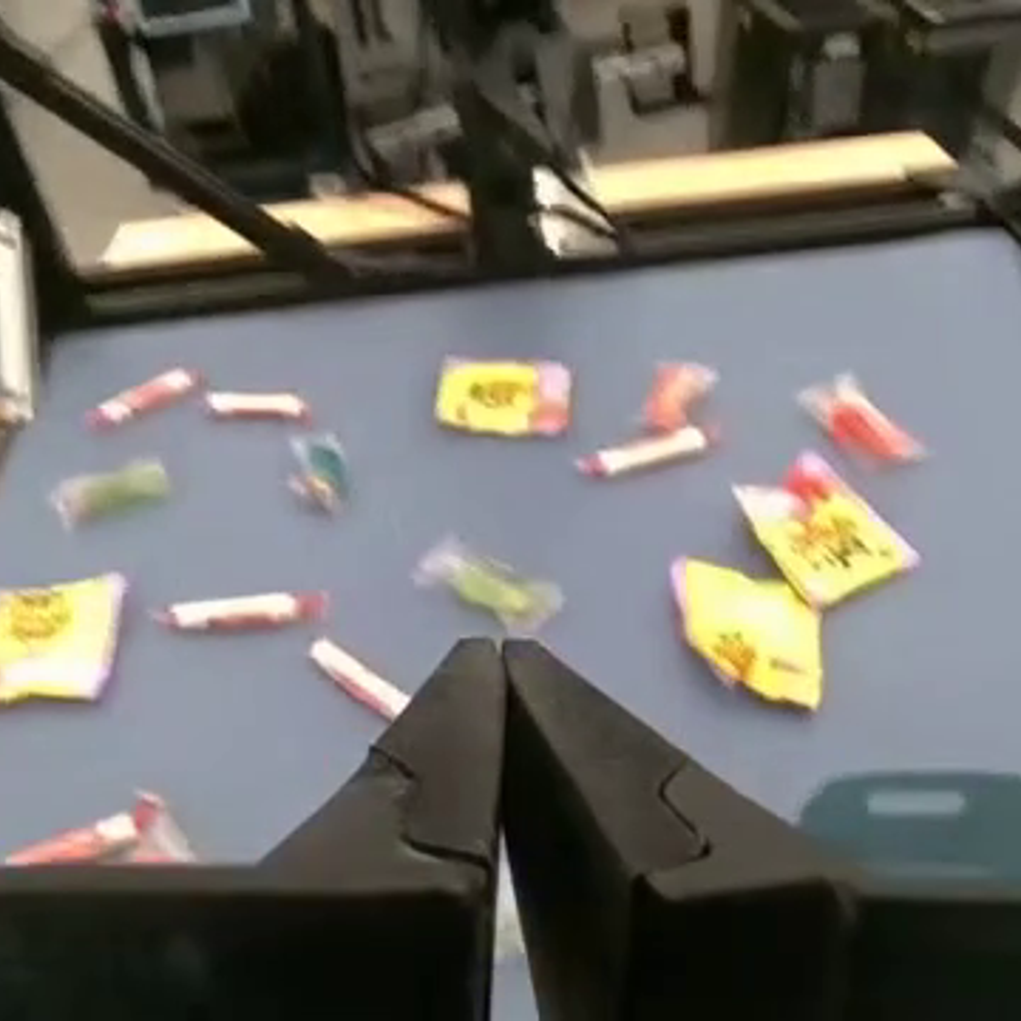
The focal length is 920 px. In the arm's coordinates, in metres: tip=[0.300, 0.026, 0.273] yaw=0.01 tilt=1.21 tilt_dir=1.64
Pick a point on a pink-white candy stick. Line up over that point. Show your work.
Pink-white candy stick: at (361, 682)
Spot straight below the gripper: below the image
Offset right in the image ≈ -0.085 m
Offset up in the image ≈ 0.210 m
Image right, in the arm's axes = (cos(yaw), sin(yaw)) = (cos(0.01), sin(0.01)) = (1.000, 0.010)
Image up, in the arm's axes = (-sin(yaw), cos(yaw)) = (-0.010, 1.000)
Move = offset right × image right + offset up × image up = -0.085 × (1.000, 0.010) + 0.210 × (-0.010, 1.000) = (-0.087, 0.209) m
Goal = tip + move = (0.300, 0.026) + (-0.087, 0.209) = (0.213, 0.235) m
Length of the move = √((-0.087)² + 0.209²) = 0.226 m
Lined up before moving (within 0.02 m)? 0.226 ≥ 0.02, so no
